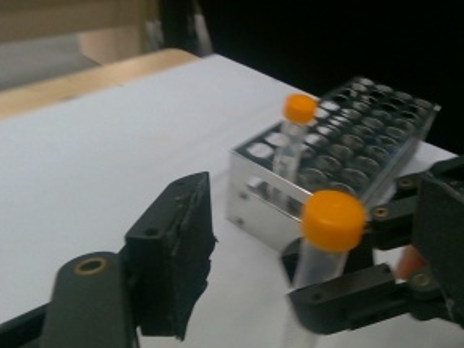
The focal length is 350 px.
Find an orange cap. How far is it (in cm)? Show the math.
Pixel: (333, 212)
Opposite edges: (302, 221), (365, 221)
Size in pixels = 365 - 302 = 63 px
Actual size ~ 2.2 cm
Distance = focal length * actual size / size in pixels = 350 * 2.2 / 63 = 12.2 cm
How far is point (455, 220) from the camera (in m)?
0.086
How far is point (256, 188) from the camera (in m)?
0.281
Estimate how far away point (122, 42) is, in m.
1.628
